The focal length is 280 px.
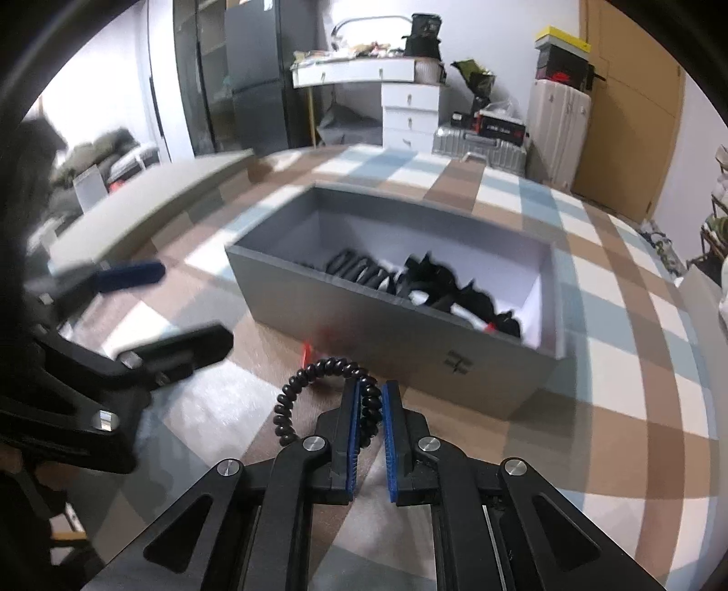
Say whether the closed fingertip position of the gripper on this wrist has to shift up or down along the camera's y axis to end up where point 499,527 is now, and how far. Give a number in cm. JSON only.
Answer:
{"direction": "down", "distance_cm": 2.0}

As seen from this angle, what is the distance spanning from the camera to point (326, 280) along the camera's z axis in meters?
0.12

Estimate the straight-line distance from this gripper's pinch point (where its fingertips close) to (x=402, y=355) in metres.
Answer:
0.02

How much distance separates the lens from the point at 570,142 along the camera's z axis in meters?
0.98

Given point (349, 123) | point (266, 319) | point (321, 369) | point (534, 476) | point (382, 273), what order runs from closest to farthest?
point (534, 476) < point (321, 369) < point (382, 273) < point (266, 319) < point (349, 123)

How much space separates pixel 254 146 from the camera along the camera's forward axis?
5.775 feet

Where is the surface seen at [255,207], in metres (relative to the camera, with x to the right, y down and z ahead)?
(-0.149, -0.138, 0.317)

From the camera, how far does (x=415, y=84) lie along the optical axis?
114.2 cm

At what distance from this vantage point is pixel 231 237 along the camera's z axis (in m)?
0.27

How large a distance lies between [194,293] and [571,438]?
308mm

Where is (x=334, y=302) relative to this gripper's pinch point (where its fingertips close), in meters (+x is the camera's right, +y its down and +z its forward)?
(-0.019, -0.043, 0.003)

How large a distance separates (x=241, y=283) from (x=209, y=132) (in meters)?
2.75

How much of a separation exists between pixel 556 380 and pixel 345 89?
2332mm

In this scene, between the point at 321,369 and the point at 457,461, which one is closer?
the point at 457,461

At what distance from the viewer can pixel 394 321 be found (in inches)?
4.81

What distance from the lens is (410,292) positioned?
0.14m

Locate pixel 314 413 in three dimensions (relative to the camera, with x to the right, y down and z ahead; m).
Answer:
(-0.032, 0.054, 0.146)

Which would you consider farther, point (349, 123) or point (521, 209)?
point (349, 123)

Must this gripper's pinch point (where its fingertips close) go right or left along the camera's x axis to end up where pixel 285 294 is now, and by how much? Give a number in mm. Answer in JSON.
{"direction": "left", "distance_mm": 49}

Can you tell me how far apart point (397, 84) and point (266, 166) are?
4.370ft

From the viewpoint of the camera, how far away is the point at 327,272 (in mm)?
165

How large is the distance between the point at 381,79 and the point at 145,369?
5.721 ft

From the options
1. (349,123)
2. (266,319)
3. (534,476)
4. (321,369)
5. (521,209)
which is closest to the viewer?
(534,476)

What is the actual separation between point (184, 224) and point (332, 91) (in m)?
2.13

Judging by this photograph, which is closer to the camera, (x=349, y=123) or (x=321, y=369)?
(x=321, y=369)

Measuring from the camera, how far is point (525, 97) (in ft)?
3.92

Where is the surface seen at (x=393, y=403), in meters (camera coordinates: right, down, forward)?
(0.008, 0.033, 0.101)
